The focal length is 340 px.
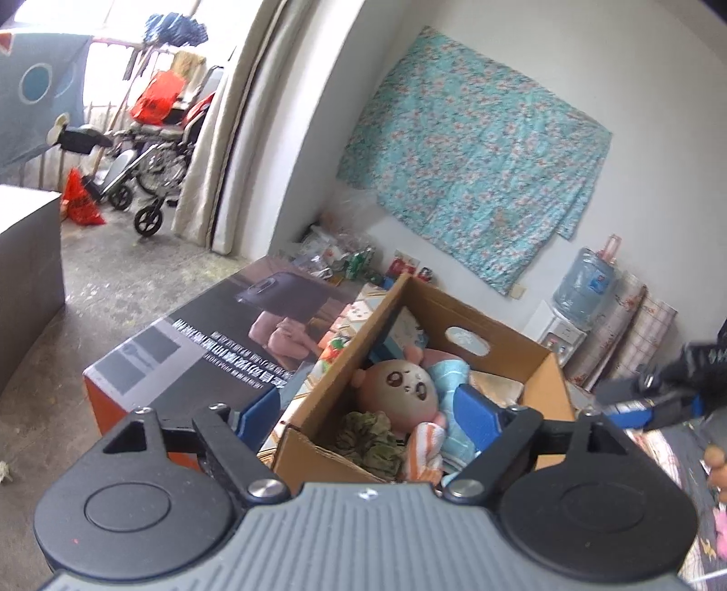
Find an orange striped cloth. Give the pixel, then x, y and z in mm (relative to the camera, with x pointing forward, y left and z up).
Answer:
(425,450), at (323, -59, -140)

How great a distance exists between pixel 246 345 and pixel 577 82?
209.3 cm

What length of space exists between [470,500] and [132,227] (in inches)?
75.84

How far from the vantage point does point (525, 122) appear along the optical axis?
151.2 cm

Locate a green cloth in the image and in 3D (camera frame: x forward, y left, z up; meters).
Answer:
(368,437), at (0.325, -0.001, -0.124)

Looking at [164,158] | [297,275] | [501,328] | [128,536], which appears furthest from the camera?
[164,158]

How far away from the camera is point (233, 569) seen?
3.7 centimetres

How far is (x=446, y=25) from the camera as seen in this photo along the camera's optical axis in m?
1.390

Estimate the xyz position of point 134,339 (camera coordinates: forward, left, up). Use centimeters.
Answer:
(41.1, 33.9, -3.9)

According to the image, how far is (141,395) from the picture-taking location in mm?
347

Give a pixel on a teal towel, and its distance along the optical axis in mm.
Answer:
(450,373), 435 mm

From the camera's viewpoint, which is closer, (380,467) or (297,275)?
(380,467)

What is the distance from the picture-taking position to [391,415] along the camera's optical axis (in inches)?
13.98

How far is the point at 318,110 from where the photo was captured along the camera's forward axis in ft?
4.214

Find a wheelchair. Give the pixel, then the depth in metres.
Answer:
(150, 173), 1.273 metres

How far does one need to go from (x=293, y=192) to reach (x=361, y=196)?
494 mm

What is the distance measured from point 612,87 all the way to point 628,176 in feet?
1.809

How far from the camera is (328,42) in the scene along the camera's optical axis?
3.640ft

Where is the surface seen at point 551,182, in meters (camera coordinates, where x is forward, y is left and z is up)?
(1.598, -1.024, 0.720)

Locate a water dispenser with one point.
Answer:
[577, 300]

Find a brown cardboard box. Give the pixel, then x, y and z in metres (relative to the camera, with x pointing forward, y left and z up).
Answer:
(495, 334), at (0.533, -0.211, -0.036)

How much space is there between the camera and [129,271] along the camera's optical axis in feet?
3.818

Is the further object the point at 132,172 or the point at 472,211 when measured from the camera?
the point at 472,211
